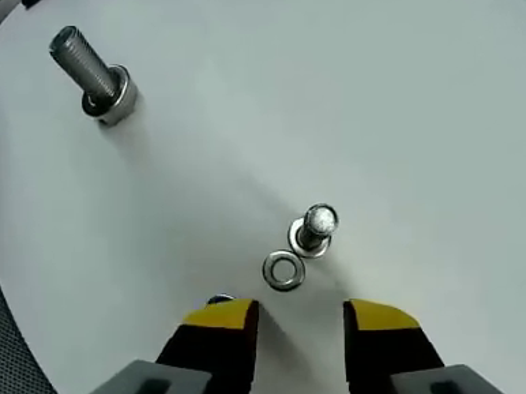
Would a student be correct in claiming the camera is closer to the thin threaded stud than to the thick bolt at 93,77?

Yes

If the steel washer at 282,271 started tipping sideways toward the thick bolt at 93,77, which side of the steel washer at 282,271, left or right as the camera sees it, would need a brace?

Left

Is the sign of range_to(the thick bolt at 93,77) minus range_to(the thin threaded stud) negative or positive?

Positive

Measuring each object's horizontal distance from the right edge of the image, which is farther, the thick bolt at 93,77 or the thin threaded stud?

The thick bolt

